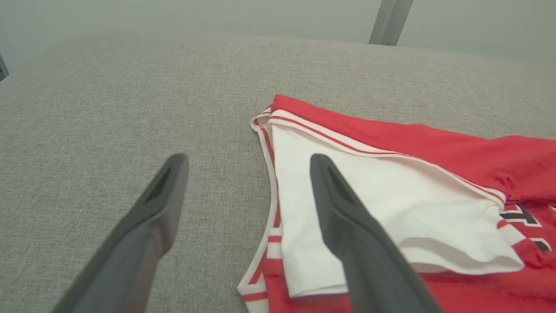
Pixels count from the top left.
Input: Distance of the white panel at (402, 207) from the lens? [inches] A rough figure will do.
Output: 8
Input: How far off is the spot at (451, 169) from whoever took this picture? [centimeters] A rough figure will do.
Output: 22
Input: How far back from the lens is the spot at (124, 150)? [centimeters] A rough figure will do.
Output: 22
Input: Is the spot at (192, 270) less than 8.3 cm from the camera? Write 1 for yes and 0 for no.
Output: 0
